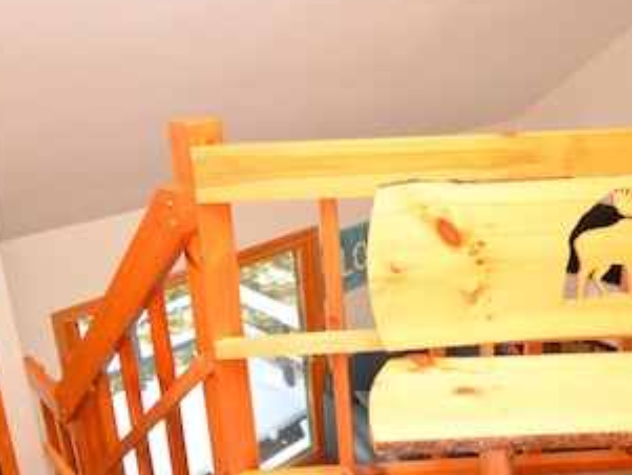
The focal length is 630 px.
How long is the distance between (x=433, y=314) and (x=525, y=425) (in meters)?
0.30

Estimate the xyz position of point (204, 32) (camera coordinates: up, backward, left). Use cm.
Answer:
(83, -258, 44)

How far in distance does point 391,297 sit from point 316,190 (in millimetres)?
276

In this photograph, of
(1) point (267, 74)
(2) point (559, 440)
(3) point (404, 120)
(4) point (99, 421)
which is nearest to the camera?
(2) point (559, 440)

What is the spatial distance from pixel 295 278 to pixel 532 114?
2.63m

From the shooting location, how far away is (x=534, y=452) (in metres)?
1.64

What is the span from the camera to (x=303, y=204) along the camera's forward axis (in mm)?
4931

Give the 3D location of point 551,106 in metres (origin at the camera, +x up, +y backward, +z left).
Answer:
(1.19, -5.46, -2.14)

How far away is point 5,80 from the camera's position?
2422 mm

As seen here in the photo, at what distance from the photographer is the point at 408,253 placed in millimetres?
1295

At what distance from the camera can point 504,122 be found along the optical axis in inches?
219

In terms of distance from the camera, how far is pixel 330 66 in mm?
3242

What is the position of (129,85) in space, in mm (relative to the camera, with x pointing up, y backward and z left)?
(641, -2729, 760)

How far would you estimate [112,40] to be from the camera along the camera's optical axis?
241cm

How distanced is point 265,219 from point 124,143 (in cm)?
159

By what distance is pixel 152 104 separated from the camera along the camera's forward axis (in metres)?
2.94

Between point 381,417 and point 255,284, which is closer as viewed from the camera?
point 381,417

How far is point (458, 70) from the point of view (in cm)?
401

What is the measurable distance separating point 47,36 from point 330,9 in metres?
1.14

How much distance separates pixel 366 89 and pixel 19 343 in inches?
90.5

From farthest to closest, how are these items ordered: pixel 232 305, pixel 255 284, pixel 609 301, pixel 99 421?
pixel 255 284 > pixel 99 421 > pixel 232 305 > pixel 609 301

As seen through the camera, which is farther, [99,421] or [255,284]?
[255,284]

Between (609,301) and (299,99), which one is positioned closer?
(609,301)
